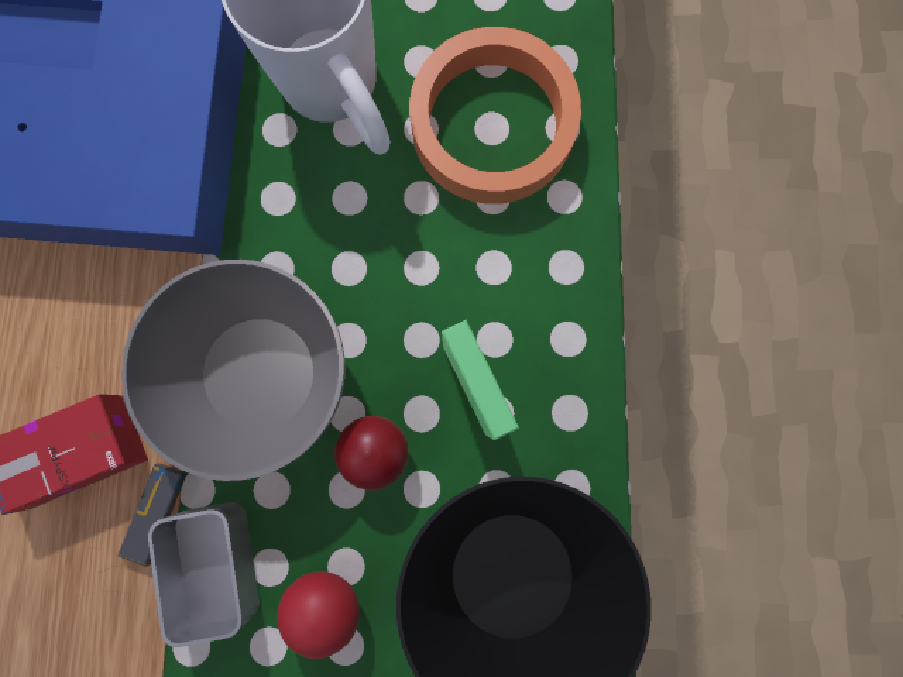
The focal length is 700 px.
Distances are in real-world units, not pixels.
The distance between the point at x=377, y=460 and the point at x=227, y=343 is 116 millimeters.
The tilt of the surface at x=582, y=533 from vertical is 22 deg.
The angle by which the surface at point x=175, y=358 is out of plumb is 36 deg.
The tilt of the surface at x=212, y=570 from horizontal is 0 deg.
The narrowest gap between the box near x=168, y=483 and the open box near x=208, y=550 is 3 millimeters.
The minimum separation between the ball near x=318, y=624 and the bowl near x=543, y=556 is 36 millimeters.
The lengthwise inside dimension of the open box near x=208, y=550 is 61 millimeters.
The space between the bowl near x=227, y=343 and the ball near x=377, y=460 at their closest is 9 millimeters.
